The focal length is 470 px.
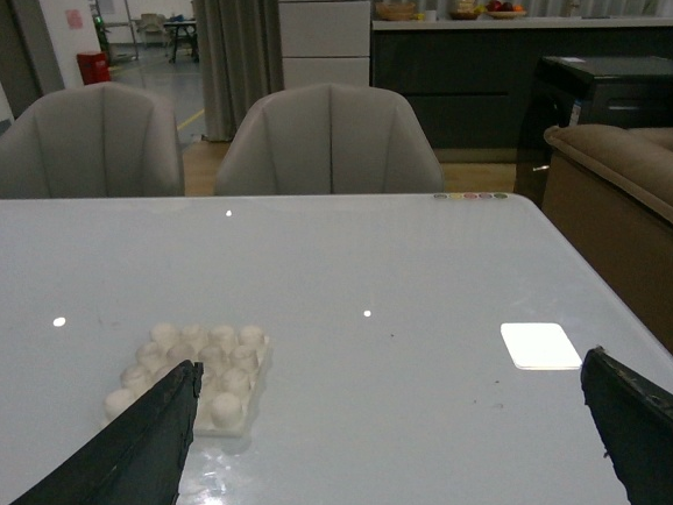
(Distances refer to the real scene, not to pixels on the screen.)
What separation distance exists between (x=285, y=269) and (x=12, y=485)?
1.287ft

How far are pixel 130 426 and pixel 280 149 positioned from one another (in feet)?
3.181

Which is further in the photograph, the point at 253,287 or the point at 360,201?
the point at 360,201

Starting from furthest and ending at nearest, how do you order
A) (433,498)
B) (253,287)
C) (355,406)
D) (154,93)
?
(154,93) > (253,287) > (355,406) > (433,498)

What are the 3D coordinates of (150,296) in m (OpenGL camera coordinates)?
(-0.244, -0.058, -0.606)

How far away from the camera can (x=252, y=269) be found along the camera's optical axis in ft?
2.190

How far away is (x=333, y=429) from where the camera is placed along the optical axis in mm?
413

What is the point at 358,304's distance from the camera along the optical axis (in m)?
0.587

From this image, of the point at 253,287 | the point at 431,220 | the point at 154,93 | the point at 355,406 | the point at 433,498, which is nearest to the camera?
the point at 433,498

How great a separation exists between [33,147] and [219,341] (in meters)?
0.847

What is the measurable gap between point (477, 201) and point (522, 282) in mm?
267

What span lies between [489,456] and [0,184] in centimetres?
114.6

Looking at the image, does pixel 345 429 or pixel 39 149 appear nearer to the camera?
pixel 345 429

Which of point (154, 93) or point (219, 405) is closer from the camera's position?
point (219, 405)

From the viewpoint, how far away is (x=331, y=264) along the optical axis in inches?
26.54

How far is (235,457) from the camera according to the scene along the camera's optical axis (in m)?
0.386

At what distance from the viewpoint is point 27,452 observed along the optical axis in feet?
1.263

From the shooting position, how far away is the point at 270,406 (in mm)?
434

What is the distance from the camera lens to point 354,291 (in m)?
0.612

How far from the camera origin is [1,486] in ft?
1.182

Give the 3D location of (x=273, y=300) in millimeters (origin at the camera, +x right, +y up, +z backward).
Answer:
(-81, -62, -593)

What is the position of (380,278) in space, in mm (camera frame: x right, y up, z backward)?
(60, -36, -640)

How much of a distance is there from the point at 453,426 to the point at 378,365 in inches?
3.98
